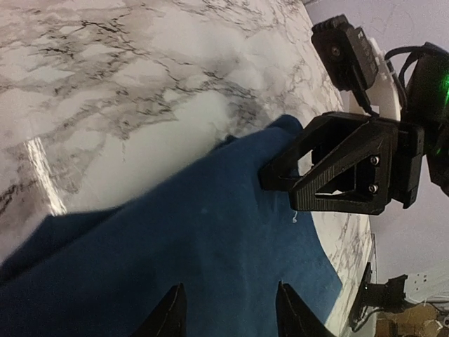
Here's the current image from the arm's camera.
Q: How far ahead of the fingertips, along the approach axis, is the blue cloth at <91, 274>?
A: 6 millimeters
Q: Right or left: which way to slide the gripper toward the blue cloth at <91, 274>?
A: left
